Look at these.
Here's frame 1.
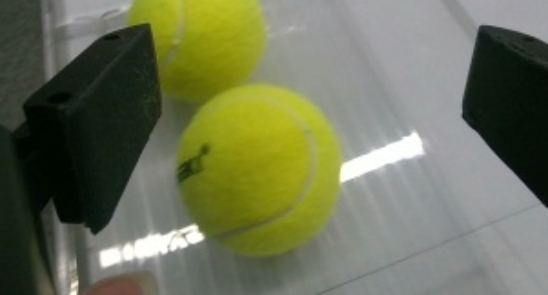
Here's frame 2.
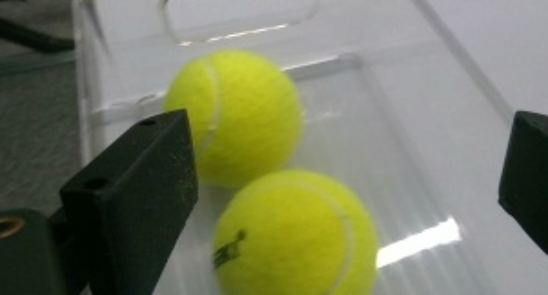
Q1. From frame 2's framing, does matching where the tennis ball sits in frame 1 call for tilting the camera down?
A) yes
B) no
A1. A

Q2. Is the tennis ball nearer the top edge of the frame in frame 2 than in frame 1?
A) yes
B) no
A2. B

